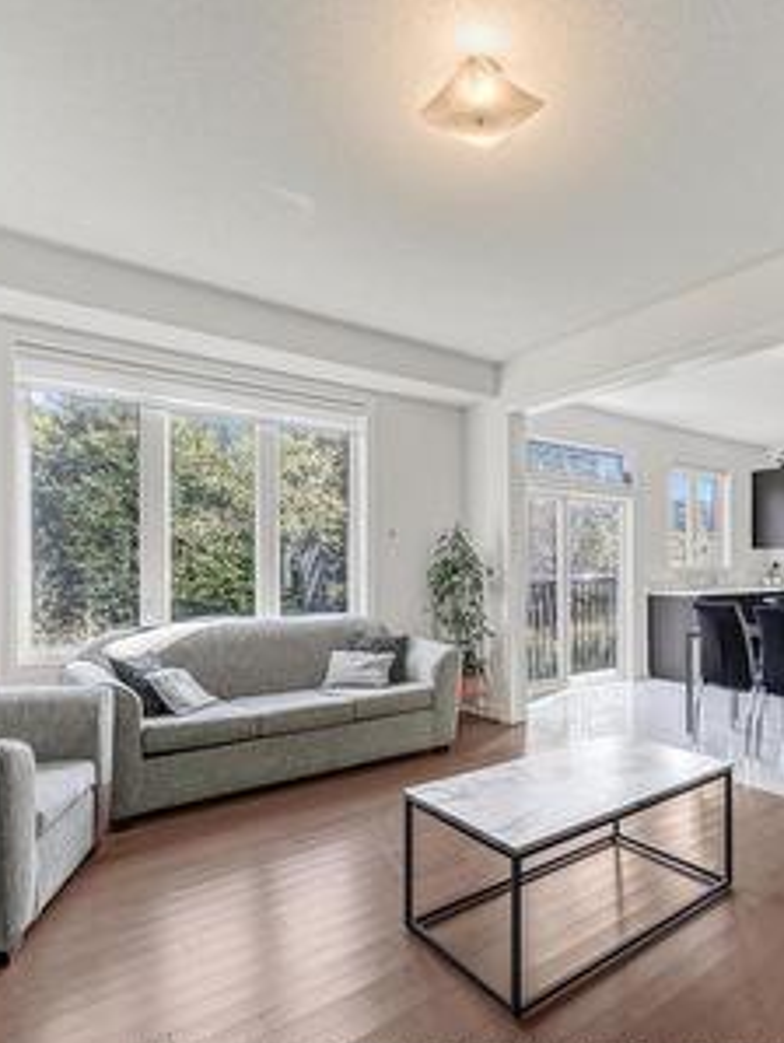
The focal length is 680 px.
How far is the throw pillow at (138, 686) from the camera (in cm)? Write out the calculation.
Edge pixels: (112, 657), (157, 717)
Actual size ~ 36.7 cm
Size in the image = sqrt((157 - 112)**2 + (717 - 657)**2) = 75 px
Depth = focal length * actual size / size in the image = 680 * 36.7 / 75 = 332.7 cm
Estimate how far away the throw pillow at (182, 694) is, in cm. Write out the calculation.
Edge pixels: (143, 676), (220, 703)
Actual size ~ 40.6 cm
Size in the image = sqrt((220 - 143)**2 + (703 - 676)**2) = 82 px
Depth = focal length * actual size / size in the image = 680 * 40.6 / 82 = 336.7 cm
